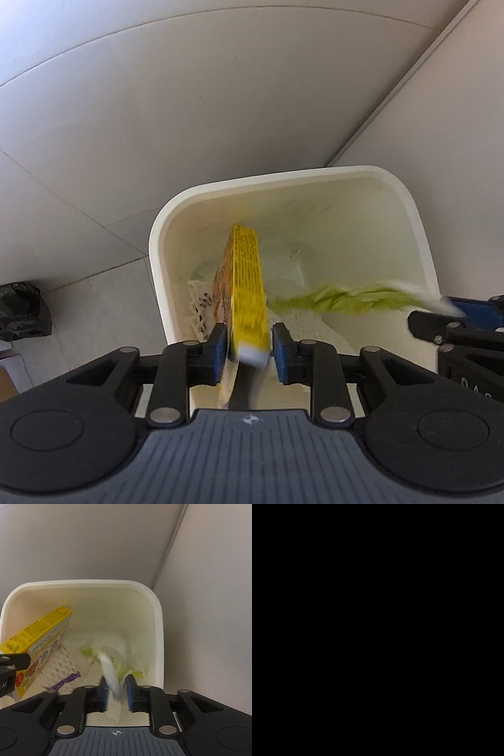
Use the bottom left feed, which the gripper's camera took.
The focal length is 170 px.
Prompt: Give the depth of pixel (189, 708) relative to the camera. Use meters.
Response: 0.065 m

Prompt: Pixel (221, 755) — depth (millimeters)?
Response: 39 mm

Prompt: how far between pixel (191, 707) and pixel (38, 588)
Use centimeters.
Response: 20.9 cm

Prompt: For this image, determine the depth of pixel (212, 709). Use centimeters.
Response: 6.5 cm

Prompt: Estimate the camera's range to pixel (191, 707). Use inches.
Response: 2.6 in

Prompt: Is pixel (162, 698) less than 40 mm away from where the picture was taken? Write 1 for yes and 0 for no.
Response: 0

